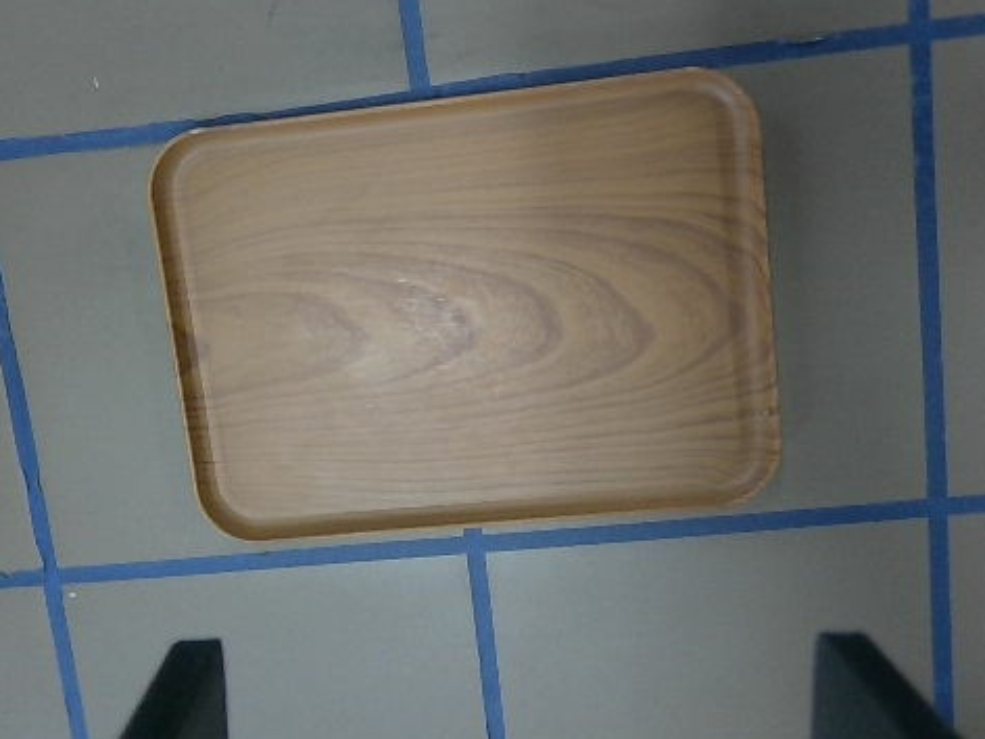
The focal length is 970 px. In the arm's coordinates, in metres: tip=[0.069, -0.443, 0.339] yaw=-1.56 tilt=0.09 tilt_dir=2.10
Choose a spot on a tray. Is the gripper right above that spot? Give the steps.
Tray: at (470, 310)
Spot straight below the gripper: (511, 326)
Gap right in the image ≈ -0.021 m
Gap up in the image ≈ 0.009 m
Image right, in the arm's axes = (cos(yaw), sin(yaw)) = (cos(-1.56), sin(-1.56)) = (0.011, -1.000)
Image up, in the arm's axes = (-sin(yaw), cos(yaw)) = (1.000, 0.011)
Move = gap right · image right + gap up · image up = -0.021 · (0.011, -1.000) + 0.009 · (1.000, 0.011) = (0.009, 0.021) m
New position = tip + move = (0.069, -0.443) + (0.009, 0.021) = (0.078, -0.422) m
Length of the move = √(0.009² + 0.021²) = 0.023 m
Lined up (within 0.02 m)? 0.023 ≥ 0.02, so no
